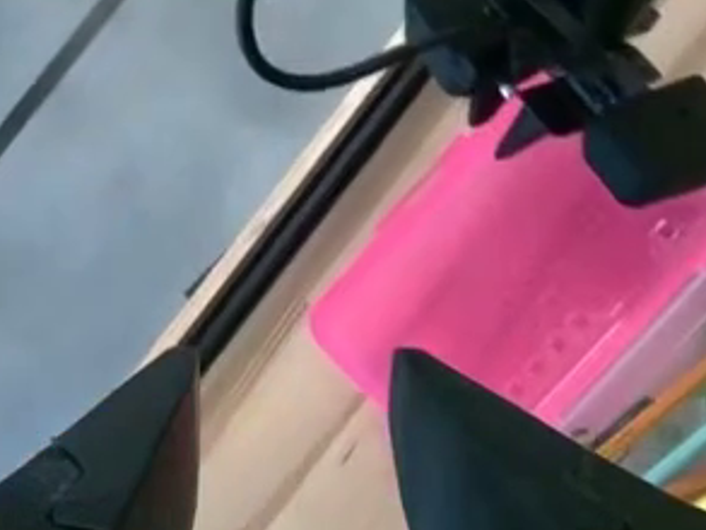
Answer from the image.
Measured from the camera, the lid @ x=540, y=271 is 0.46 m away.
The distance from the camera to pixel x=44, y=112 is 1.90 m.
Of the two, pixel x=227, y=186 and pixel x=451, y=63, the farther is pixel x=227, y=186.
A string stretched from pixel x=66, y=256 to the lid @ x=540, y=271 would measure 1.47 m.
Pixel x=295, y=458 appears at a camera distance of 0.47 m.
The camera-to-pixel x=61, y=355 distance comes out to 1.62 m.
